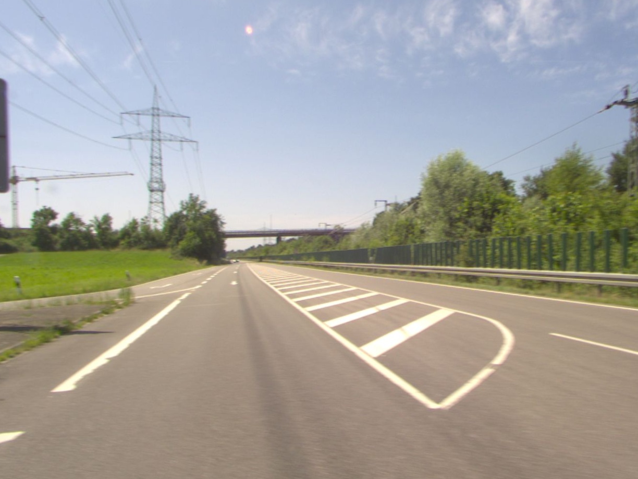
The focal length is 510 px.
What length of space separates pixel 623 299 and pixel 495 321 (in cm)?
554

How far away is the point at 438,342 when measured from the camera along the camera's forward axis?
828cm

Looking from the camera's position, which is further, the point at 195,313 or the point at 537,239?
the point at 537,239

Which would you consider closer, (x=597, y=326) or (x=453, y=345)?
(x=453, y=345)

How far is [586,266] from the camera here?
1766 centimetres

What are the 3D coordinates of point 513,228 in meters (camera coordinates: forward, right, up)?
(23.49, 9.20, 0.51)

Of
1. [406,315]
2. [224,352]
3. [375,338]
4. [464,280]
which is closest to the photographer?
[224,352]

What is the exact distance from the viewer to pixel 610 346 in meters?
7.19

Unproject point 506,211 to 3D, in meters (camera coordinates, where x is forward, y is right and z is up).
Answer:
(27.29, 10.32, 1.52)

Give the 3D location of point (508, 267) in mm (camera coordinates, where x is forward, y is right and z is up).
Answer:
(19170, 7365, -1051)

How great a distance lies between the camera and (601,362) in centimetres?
620

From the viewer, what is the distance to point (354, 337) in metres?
9.23

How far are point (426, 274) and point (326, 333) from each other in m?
19.1

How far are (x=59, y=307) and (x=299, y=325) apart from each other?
8792mm

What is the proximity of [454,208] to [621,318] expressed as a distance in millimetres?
19651

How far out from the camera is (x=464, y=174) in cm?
2990

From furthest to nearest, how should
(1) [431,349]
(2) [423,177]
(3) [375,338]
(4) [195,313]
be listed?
(2) [423,177]
(4) [195,313]
(3) [375,338]
(1) [431,349]

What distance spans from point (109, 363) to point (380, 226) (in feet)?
146

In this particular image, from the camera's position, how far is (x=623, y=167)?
52028 mm

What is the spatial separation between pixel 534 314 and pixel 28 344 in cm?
1031

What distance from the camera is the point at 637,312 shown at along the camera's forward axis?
10.8 m

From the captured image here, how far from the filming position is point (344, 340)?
9.28 meters
